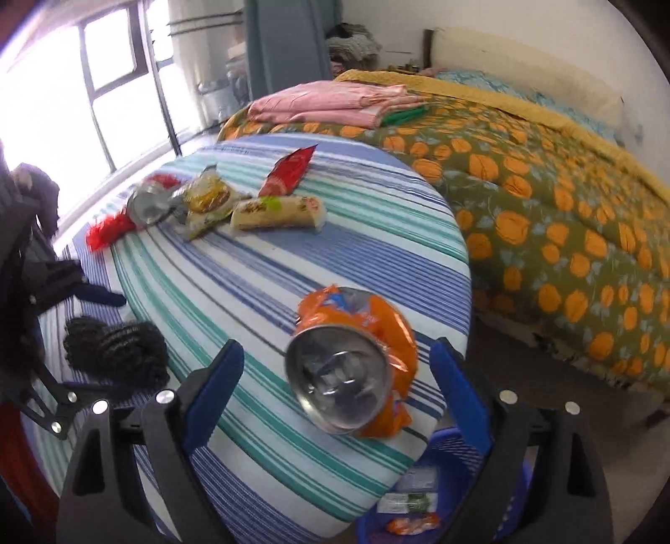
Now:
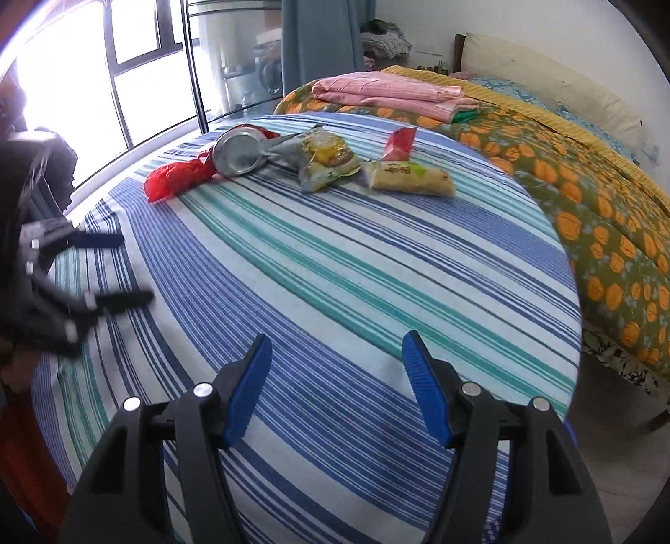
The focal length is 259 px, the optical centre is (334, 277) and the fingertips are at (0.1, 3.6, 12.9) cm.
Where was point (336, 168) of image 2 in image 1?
[212, 212]
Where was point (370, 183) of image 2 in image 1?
[233, 226]
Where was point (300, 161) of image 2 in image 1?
[185, 209]
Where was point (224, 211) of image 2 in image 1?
[132, 262]
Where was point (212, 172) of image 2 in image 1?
[131, 223]
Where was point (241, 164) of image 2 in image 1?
[147, 216]
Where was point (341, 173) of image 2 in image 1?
[218, 216]
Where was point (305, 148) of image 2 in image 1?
[185, 199]
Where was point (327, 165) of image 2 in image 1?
[202, 212]
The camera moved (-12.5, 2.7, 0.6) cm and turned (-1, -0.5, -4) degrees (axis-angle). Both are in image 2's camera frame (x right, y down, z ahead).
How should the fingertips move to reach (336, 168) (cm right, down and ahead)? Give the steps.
Same point in image 1: (212, 212)
Lens distortion: too large to triangulate
Depth by eye ≈ 23.9 cm
Right of the camera ≈ 0.2 cm
Down from the camera ≈ -10.7 cm
From the fingertips = (right, down, depth) - fingertips = (0.2, -10.7, 23.9) - (0.1, 3.6, 12.9) = (0.1, -14.3, 11.0) cm
Would the fingertips close on that exact spot? no
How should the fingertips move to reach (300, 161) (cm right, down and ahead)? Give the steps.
Same point in image 1: (185, 209)
Lens distortion: too large to triangulate
Depth by eye ≈ 24.3 cm
Right of the camera ≈ -3.5 cm
Down from the camera ≈ -11.8 cm
From the fingertips = (right, down, depth) - fingertips = (-3.5, -11.8, 24.3) - (0.1, 3.6, 12.9) = (-3.6, -15.4, 11.4) cm
Would the fingertips close on that exact spot? no
